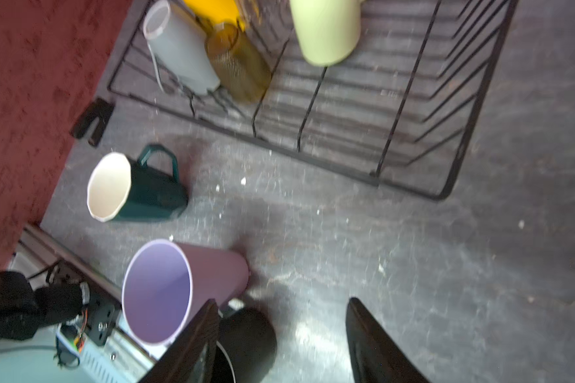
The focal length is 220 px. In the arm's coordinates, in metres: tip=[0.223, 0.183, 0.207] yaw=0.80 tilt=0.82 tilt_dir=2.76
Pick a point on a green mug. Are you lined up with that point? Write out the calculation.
Green mug: at (131, 191)
Where the gripper would land, going straight down: (339, 276)
Gap right in the image: about -0.229 m
Gap up in the image: about 0.094 m
Image right, in the arm's axes = (cos(yaw), sin(yaw)) = (cos(0.80), sin(0.80)) = (0.697, 0.717)
Image up, in the arm's axes = (-sin(yaw), cos(yaw)) = (-0.717, 0.697)
Move = gap right * image right + gap up * image up = -0.229 * (0.697, 0.717) + 0.094 * (-0.717, 0.697) = (-0.227, -0.099) m
Goal = tip + move = (0.223, 0.183) + (-0.227, -0.099) = (-0.004, 0.084) m
Distance to move = sqrt((-0.227)^2 + (-0.099)^2) = 0.248 m
Lined up (within 0.02 m)? 0.248 >= 0.02, so no
